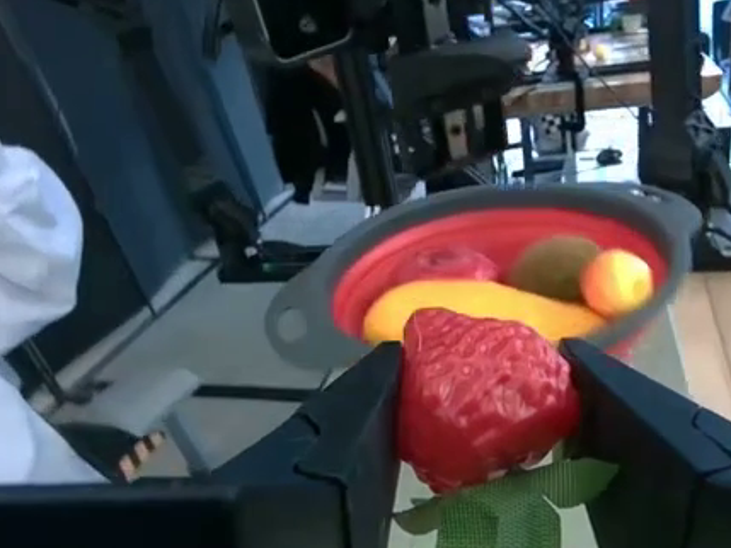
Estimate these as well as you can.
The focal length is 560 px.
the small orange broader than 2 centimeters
yes

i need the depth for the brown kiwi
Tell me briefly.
Estimated at 29 centimeters.

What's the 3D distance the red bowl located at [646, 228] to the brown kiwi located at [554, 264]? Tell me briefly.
About 6 centimeters, straight-line.

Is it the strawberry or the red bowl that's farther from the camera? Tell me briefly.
It's the red bowl.

